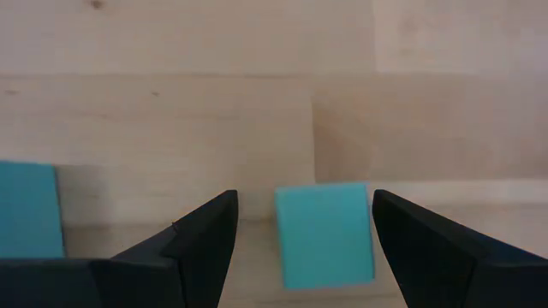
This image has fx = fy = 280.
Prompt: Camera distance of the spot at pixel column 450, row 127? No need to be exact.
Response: 148 mm

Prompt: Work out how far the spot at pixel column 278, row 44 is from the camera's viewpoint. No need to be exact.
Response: 141 mm

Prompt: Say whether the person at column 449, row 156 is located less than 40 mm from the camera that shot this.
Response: not visible

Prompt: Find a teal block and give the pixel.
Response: column 325, row 235

